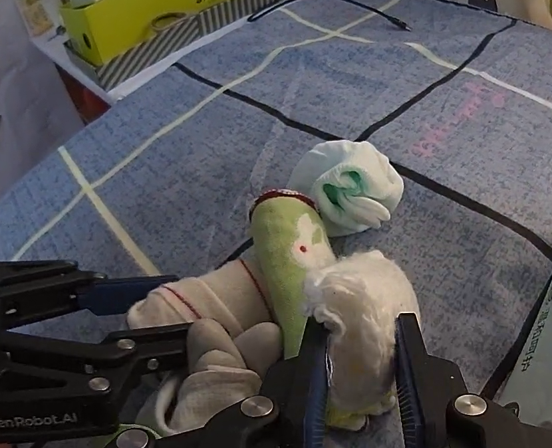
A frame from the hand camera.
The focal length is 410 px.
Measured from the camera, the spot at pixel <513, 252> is 0.201 metres away.
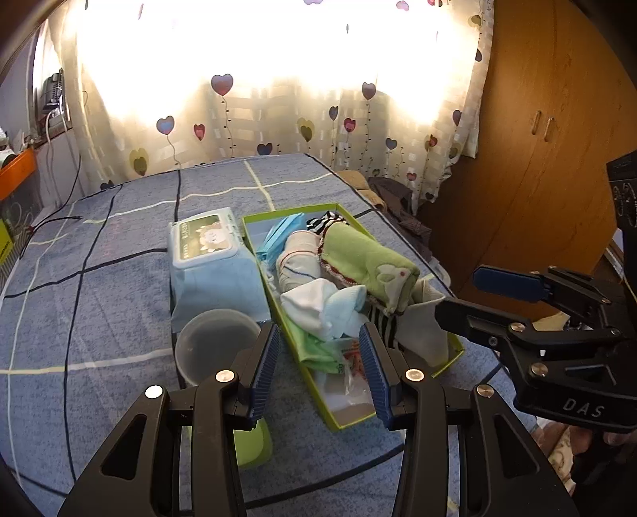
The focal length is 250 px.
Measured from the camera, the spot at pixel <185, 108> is 0.448 metres away.
